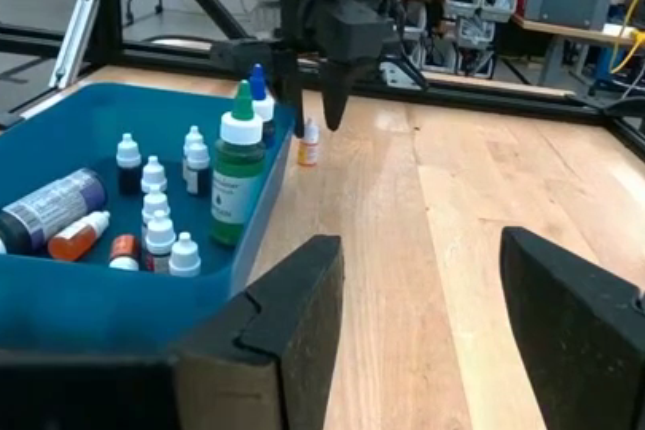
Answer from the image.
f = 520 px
A vertical line sweeps across the photo from left to right. Which does it reach last, the tiny orange bottle at pixel 72,242 or the taller green bottle at pixel 238,166?
the taller green bottle
If a cover slid in from the right edge of the image, would the tiny orange bottle at pixel 72,242 be hidden after or before the taller green bottle at pixel 238,166?
after
